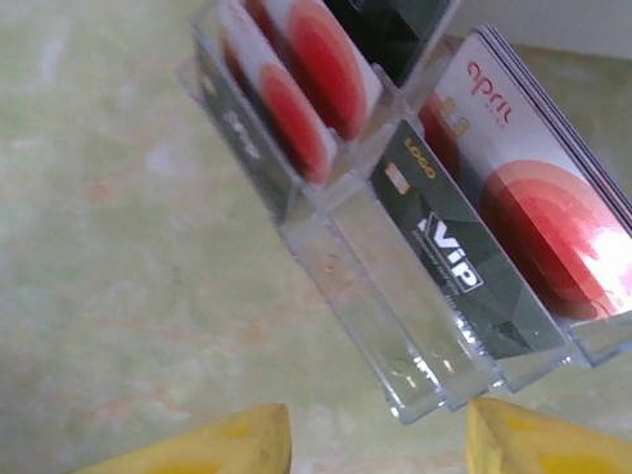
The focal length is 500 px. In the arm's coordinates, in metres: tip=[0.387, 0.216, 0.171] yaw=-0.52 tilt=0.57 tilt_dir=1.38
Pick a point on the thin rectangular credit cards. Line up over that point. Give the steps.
Thin rectangular credit cards: at (448, 261)
Where the gripper would land: (441, 334)
Gap right in the image ≈ 0.010 m
Gap up in the image ≈ 0.033 m
Image right, in the arm's axes = (cos(yaw), sin(yaw)) = (cos(-0.52), sin(-0.52)) = (0.868, -0.497)
Image up, in the arm's axes = (-sin(yaw), cos(yaw)) = (0.497, 0.868)
Move = gap right × image right + gap up × image up = 0.010 × (0.868, -0.497) + 0.033 × (0.497, 0.868) = (0.025, 0.024) m
Target = tip + move = (0.387, 0.216) + (0.025, 0.024) = (0.412, 0.240) m
Distance to move = √(0.025² + 0.024²) = 0.035 m
Lined up to begin with (within 0.02 m)? 0.035 ≥ 0.02, so no
